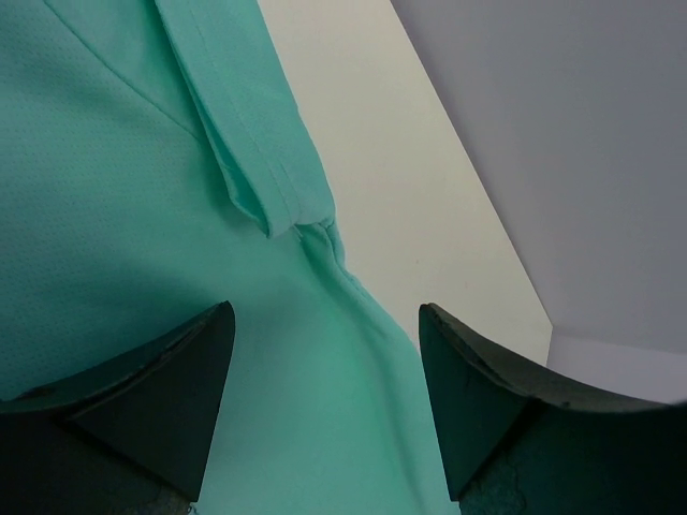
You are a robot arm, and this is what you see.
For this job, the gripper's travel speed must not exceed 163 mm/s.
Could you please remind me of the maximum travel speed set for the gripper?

The gripper's maximum travel speed is 163 mm/s.

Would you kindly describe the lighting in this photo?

The lighting is rather dim, with soft shadows.

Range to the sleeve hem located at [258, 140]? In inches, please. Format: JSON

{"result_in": 6.2}

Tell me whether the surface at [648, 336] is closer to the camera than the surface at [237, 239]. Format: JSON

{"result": false}

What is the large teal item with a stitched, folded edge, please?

A piece of fabric, likely a shirt.

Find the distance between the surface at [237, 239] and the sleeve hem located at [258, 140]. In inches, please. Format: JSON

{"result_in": 1.5}

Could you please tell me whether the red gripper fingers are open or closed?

They're open, but dark-coloured, not red.

